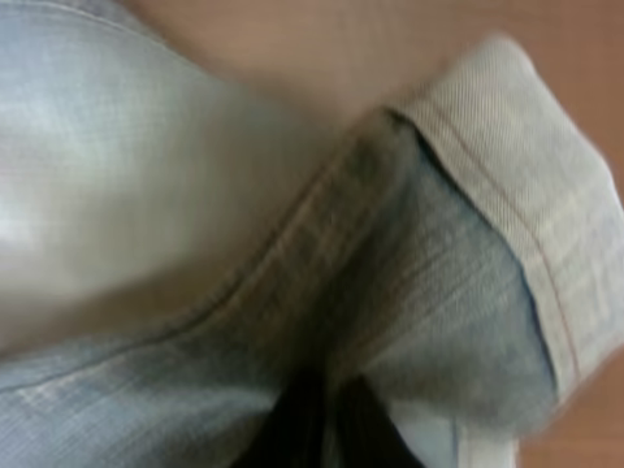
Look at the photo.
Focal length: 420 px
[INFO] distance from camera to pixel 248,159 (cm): 17.9
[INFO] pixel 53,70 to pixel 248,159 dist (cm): 8.3
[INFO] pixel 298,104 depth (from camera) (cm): 17.7
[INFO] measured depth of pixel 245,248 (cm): 18.6
